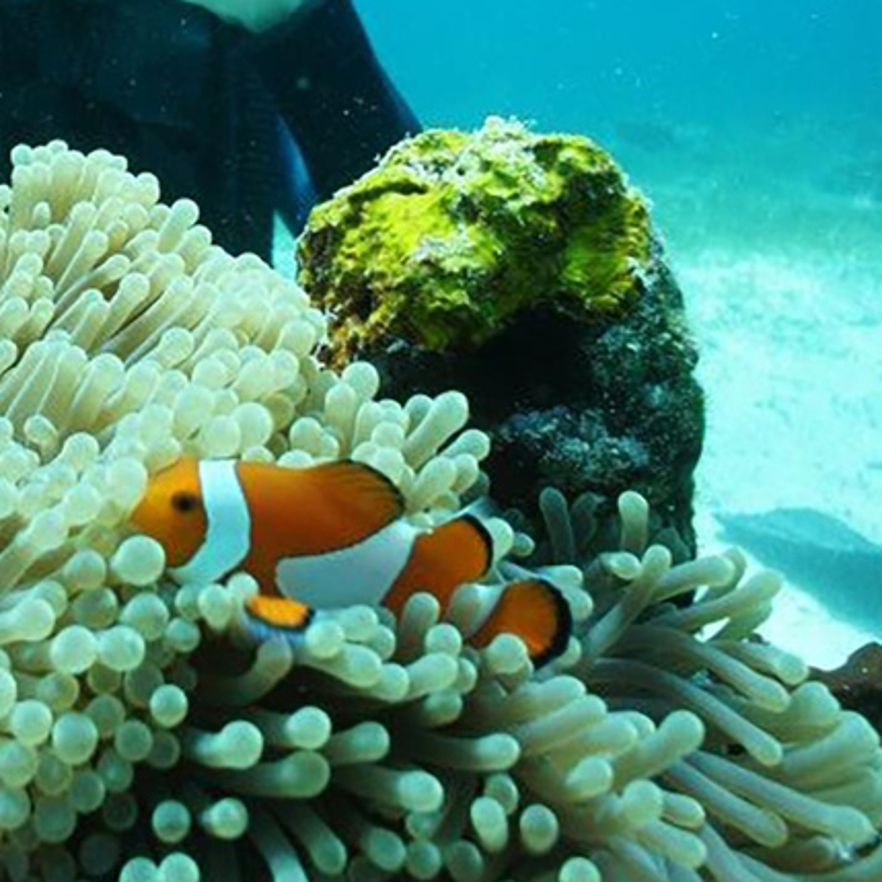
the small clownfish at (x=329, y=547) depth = 0.37m
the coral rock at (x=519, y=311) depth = 0.47m
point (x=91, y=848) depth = 0.37m
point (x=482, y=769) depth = 0.37m
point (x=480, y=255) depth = 0.47m
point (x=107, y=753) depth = 0.36m
